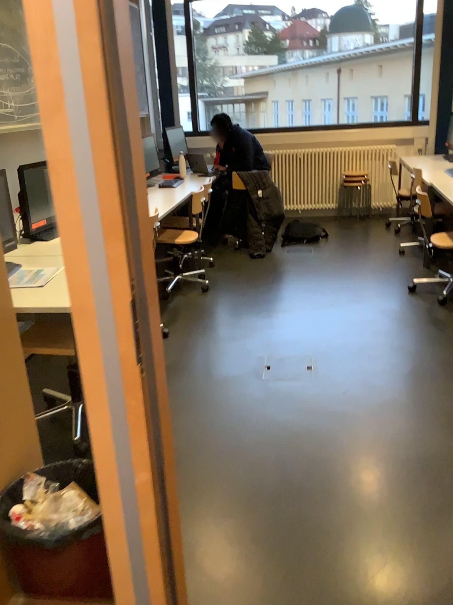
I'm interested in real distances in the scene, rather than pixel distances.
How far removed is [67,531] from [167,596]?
0.37m

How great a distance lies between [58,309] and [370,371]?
1.70m

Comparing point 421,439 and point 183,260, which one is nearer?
point 421,439

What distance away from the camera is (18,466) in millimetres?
1827

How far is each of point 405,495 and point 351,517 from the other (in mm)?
247

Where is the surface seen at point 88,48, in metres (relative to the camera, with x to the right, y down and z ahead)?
(-0.23, -0.42, 0.96)

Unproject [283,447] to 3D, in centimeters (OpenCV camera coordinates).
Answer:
(25, 64, 252)

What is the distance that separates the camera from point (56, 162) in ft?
3.55

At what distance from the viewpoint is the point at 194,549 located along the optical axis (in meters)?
1.97

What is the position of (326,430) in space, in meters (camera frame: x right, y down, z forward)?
(0.46, 0.59, 2.62)

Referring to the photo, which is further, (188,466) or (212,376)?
(212,376)

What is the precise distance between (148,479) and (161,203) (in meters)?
3.33

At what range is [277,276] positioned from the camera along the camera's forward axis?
192 inches

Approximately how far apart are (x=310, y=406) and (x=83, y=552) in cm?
145

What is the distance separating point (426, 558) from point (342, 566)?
0.92 ft

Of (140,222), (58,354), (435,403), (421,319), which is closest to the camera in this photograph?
(140,222)

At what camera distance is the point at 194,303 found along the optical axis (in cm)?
437

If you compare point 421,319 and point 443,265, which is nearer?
point 421,319

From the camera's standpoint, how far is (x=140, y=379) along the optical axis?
1.22 metres

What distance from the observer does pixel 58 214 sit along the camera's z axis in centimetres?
109

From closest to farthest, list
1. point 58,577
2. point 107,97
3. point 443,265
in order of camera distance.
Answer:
point 107,97, point 58,577, point 443,265

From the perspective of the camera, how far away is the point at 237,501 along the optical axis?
2.19m

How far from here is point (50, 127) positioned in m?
1.09
